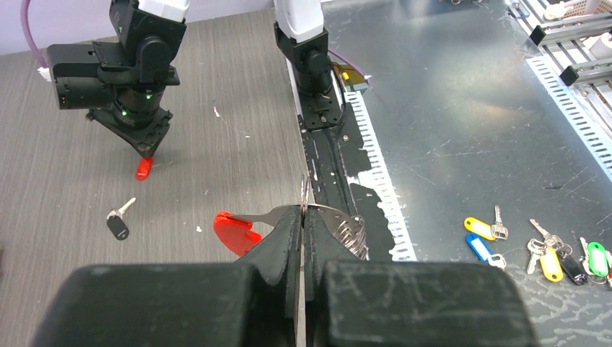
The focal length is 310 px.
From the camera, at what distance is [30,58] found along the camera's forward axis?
708mm

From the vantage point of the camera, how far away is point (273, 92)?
0.61m

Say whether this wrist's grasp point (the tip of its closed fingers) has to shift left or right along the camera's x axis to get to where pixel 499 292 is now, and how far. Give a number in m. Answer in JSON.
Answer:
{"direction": "right", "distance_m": 0.023}

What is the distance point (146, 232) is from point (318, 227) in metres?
0.47

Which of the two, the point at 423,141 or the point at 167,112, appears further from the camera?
the point at 423,141

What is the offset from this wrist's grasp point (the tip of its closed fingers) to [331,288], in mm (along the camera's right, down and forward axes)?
(5, -5, -115)

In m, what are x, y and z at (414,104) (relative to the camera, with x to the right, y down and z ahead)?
(0.203, -0.132, 0.579)

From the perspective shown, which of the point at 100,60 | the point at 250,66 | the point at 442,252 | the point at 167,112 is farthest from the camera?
the point at 250,66

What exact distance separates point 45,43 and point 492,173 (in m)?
1.00

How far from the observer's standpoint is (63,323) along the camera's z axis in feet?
0.10

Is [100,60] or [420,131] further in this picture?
[420,131]

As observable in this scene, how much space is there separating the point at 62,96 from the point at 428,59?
0.61m

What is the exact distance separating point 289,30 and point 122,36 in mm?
223

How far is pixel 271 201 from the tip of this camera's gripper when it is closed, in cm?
36.6

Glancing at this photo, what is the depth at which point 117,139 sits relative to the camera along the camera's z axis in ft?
1.93

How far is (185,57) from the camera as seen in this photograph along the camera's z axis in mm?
678

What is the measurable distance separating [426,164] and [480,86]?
0.21 meters

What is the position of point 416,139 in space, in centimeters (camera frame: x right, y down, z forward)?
(19.3, -6.3, 54.5)

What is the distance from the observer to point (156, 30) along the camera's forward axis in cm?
33.8

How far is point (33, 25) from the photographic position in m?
0.70

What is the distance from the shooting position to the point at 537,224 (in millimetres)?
464

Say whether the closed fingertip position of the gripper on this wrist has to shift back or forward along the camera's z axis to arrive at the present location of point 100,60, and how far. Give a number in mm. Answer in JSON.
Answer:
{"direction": "forward", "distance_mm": 199}

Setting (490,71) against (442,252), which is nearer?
(442,252)

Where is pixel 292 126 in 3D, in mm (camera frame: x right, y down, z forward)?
(-24, -89, 575)

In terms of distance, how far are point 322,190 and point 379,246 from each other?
124mm

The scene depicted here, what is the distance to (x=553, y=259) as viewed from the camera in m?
0.43

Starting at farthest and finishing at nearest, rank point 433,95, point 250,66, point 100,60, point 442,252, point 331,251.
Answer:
point 250,66 > point 433,95 > point 442,252 > point 100,60 > point 331,251
